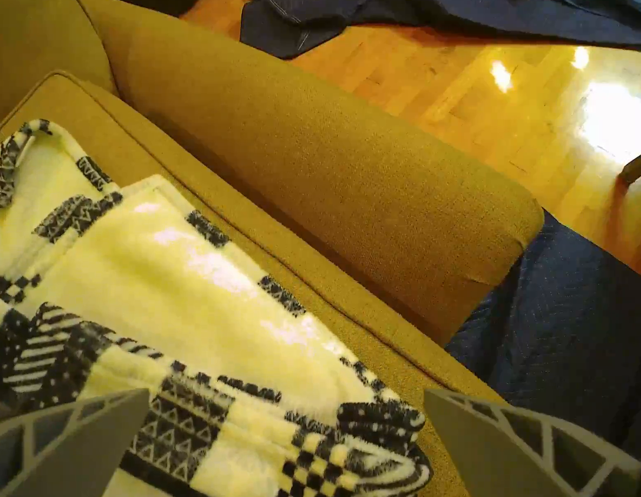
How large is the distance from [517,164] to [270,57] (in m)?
0.86

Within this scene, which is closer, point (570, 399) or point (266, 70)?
point (266, 70)

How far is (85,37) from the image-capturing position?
0.52 m

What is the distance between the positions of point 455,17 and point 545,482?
58.97 inches

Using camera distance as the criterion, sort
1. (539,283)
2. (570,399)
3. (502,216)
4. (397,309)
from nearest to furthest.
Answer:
(502,216) < (397,309) < (570,399) < (539,283)

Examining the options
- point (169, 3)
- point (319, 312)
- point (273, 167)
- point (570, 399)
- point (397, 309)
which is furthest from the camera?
point (169, 3)

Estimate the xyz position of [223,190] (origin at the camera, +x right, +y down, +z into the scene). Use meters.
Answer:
(-0.094, -0.058, 0.388)

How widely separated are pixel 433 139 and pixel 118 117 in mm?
327

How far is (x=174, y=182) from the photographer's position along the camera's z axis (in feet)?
1.21

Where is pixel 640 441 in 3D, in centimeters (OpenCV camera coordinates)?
(71.1, 40.8, 76.6)

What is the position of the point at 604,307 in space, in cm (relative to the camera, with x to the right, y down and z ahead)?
(67.2, 13.0, 90.4)

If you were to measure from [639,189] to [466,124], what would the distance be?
51.2 cm

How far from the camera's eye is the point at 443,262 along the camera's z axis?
366 millimetres

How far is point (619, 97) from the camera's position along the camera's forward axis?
3.798ft

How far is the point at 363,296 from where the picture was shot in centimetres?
34.4

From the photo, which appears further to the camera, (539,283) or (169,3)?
(169,3)

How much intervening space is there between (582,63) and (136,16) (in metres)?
1.31

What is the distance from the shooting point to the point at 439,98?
1222 mm

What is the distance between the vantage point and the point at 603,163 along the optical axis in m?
1.08

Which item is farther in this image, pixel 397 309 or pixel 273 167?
pixel 273 167

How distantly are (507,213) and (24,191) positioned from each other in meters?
0.43

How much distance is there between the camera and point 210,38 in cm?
51.5

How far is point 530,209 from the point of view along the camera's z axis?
36.1cm
